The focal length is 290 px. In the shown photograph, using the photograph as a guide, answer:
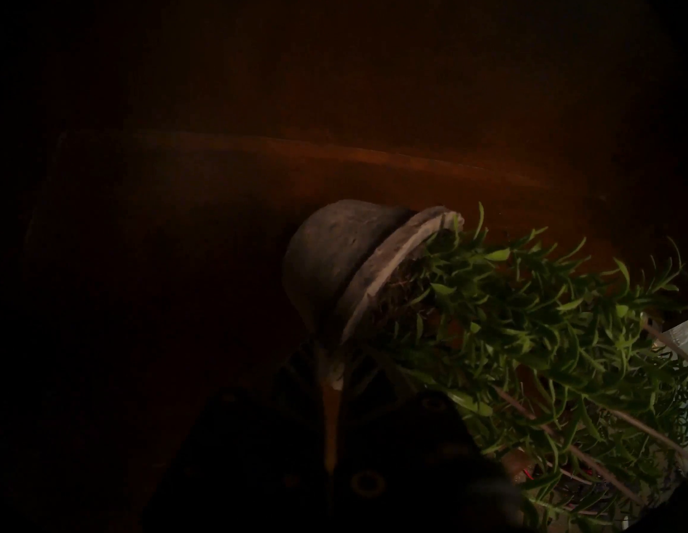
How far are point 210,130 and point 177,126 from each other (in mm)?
25

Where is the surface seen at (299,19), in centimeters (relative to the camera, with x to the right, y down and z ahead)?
(-2.7, -15.5, 16.0)

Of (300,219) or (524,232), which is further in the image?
(524,232)

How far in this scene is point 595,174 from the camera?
443 millimetres

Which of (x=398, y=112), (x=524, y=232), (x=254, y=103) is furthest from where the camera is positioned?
(x=524, y=232)

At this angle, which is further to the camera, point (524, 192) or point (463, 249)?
point (524, 192)

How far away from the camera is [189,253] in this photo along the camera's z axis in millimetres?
168

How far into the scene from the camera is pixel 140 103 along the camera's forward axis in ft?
0.57

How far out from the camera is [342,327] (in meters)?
0.12

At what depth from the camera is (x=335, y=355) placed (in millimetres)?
119

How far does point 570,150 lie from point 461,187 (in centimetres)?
20.3

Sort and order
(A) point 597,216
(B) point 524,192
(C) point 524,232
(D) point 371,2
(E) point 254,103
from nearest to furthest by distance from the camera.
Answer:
(D) point 371,2
(E) point 254,103
(C) point 524,232
(B) point 524,192
(A) point 597,216

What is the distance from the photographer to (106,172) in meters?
0.17

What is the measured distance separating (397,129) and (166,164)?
0.20 m

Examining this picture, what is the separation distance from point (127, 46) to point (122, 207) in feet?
0.33

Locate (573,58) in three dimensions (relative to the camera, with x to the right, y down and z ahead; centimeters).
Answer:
(22.1, -19.6, 22.1)

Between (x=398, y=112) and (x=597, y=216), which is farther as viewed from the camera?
(x=597, y=216)

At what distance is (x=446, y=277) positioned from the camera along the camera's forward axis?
0.428 ft

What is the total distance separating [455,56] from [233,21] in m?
0.17

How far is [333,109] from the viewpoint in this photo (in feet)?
0.75

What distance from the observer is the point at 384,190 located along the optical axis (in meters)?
0.27

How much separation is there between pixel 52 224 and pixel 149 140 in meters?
0.09

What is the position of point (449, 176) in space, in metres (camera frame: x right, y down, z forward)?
(0.118, -0.101, 0.319)
